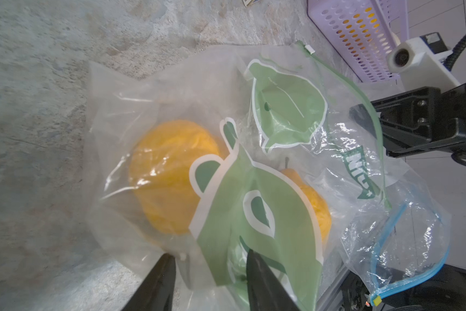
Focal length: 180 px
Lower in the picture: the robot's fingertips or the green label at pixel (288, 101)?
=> the robot's fingertips
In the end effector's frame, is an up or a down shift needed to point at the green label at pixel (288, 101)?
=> up
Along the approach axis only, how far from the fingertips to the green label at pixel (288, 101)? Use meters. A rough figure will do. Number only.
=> 0.12
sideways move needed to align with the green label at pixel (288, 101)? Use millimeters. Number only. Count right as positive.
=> 77
